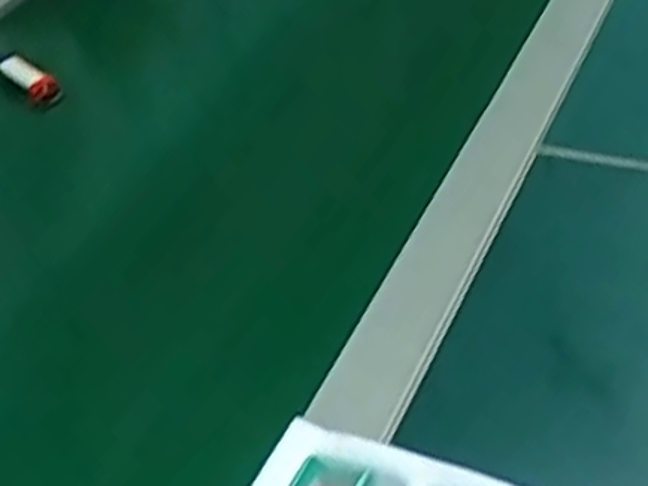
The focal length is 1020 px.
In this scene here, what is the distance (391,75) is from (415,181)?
114 mm

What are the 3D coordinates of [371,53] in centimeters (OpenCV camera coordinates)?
(4.7, -18.9, 101.5)

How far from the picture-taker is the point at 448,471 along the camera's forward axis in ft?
1.25

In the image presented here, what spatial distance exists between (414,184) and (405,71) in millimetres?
119

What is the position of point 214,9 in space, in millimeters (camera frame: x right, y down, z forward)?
(-106, -224, 979)

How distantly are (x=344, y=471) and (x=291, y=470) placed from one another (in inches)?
0.80

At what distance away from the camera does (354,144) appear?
1.04 meters

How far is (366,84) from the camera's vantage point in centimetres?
103.0

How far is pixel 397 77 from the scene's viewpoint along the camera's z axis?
1026mm

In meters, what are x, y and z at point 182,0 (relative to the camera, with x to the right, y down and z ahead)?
(-0.135, -0.232, 0.973)

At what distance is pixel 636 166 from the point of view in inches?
21.28

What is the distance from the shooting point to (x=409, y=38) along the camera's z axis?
1.00m

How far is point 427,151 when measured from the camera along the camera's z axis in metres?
1.07

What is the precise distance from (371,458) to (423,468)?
0.071 ft

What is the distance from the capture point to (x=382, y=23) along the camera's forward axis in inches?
39.48

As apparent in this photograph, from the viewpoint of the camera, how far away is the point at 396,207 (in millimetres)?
1051
